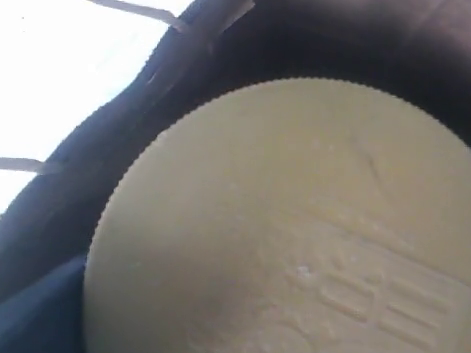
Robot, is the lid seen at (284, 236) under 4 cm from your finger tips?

yes

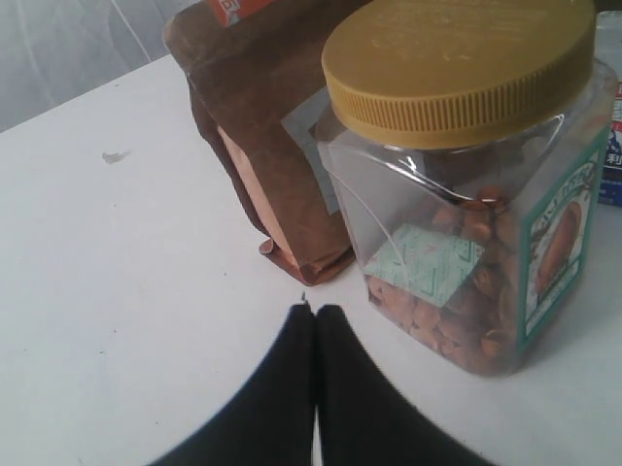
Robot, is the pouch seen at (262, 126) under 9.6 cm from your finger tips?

no

